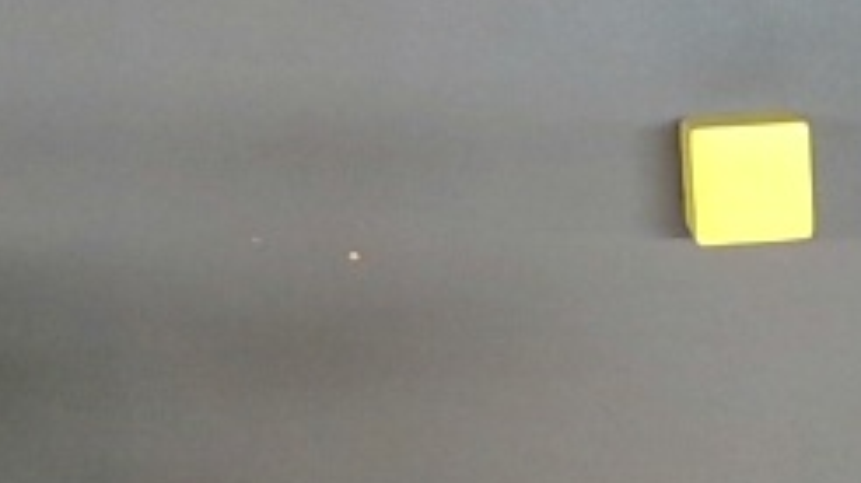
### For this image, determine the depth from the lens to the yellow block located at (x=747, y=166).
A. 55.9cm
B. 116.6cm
A. 55.9cm

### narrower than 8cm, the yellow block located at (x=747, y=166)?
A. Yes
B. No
A. Yes

